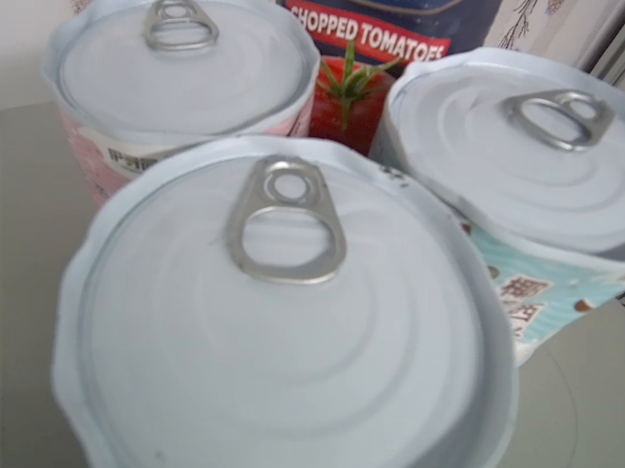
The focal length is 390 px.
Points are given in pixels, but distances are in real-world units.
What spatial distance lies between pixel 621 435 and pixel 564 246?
0.08 m

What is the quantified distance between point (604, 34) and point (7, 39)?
0.71 meters

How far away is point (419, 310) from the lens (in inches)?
2.78

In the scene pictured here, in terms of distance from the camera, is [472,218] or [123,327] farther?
[472,218]

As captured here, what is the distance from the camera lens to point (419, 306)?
7.1 centimetres

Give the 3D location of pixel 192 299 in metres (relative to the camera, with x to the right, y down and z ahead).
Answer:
(-0.021, 0.011, 0.064)

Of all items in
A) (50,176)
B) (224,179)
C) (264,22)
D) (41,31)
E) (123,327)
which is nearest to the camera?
(123,327)

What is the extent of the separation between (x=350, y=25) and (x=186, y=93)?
0.05 metres

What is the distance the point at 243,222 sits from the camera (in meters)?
0.07

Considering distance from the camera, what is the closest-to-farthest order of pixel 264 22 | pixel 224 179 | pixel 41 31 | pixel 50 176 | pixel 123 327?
pixel 123 327 < pixel 224 179 < pixel 264 22 < pixel 50 176 < pixel 41 31

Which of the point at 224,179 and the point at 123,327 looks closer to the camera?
the point at 123,327

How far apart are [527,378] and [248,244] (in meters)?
0.11

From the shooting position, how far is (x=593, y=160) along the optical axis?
0.339ft

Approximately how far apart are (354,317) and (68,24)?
11.2 cm

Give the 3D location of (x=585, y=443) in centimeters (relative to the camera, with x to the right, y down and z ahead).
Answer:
(8.0, 5.8, 12.3)

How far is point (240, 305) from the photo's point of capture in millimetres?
65

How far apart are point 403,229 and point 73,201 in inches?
5.20

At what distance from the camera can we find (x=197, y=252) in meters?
0.07

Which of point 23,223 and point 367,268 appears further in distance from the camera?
point 23,223

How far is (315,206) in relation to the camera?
7.9 cm

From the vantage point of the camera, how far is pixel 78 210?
143 mm

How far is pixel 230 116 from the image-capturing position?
9.3 cm

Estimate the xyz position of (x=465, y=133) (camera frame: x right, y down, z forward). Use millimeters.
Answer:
(37, -23, 102)
